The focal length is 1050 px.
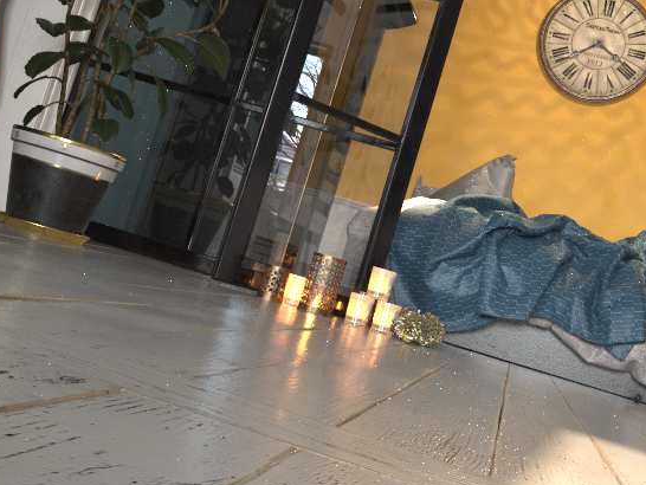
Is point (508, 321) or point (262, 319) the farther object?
point (508, 321)

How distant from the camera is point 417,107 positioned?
371cm

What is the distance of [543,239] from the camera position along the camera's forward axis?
426cm

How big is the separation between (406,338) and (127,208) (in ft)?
4.22

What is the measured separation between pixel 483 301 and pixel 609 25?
295cm

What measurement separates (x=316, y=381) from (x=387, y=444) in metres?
0.37

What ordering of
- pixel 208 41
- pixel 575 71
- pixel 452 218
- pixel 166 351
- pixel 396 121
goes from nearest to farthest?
pixel 166 351
pixel 208 41
pixel 396 121
pixel 452 218
pixel 575 71

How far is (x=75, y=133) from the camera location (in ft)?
13.1

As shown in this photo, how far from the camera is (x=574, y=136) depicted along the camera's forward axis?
626 centimetres

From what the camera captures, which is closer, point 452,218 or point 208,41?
point 208,41

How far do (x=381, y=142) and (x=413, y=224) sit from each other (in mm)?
620

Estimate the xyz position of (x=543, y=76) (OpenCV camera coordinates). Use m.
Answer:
(1.36, -1.02, 6.33)

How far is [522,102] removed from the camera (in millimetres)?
6338

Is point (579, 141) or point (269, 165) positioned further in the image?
point (579, 141)

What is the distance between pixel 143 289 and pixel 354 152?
1561mm

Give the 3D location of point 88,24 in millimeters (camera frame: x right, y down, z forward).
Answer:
(-715, -666, 3200)

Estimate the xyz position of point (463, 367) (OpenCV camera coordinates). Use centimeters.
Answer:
(38, 33, 281)

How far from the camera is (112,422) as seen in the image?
758mm

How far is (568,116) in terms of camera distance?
6.28m

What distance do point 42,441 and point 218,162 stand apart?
3.27m

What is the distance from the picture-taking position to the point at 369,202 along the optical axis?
12.0 feet

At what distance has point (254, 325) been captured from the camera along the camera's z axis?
2.08 meters

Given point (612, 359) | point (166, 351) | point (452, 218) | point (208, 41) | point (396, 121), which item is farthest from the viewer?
point (452, 218)
